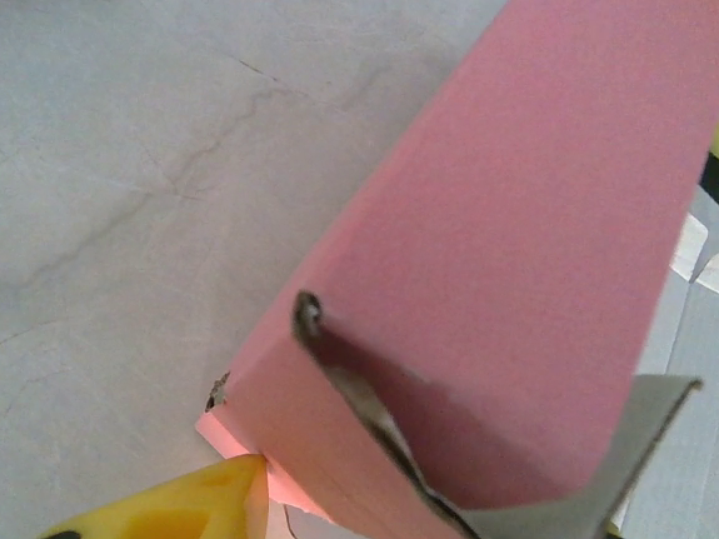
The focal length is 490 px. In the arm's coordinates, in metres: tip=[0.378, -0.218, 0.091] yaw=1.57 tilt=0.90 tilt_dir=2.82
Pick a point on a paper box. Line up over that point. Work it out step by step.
Paper box: pixel (433, 398)
Where the gripper would land: (325, 480)
Offset right in the picture ~ -0.006 m (as if seen from straight overhead; perspective puts the point's pixel right of the landing spot)
Offset up in the picture ~ 0.007 m
Picture right, in the arm's axes = (cos(yaw), sin(yaw)) = (cos(1.57), sin(1.57)) = (0.001, 1.000)
Picture up, in the arm's axes = (-sin(yaw), cos(yaw)) = (-1.000, 0.001)
Move = offset right * picture right + offset up * picture up = -0.006 * (0.001, 1.000) + 0.007 * (-1.000, 0.001) = (-0.007, -0.006) m
Target = tip + move = (0.378, -0.218) + (-0.007, -0.006) = (0.371, -0.224) m
Distance to move = sqrt((-0.007)**2 + (-0.006)**2) = 0.009 m
Lined up already (within 0.02 m)? 0.009 < 0.02, so yes
